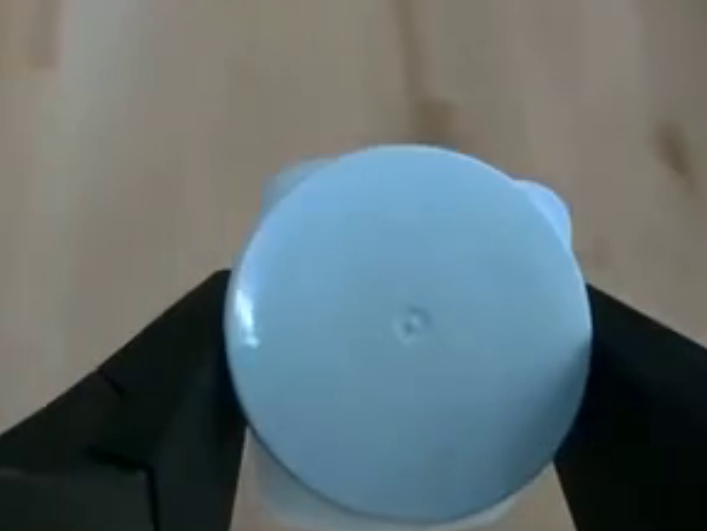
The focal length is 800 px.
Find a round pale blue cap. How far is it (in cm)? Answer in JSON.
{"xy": [408, 344], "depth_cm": 8.5}
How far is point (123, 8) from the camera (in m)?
0.237
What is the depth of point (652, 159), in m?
0.221
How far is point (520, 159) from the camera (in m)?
0.220
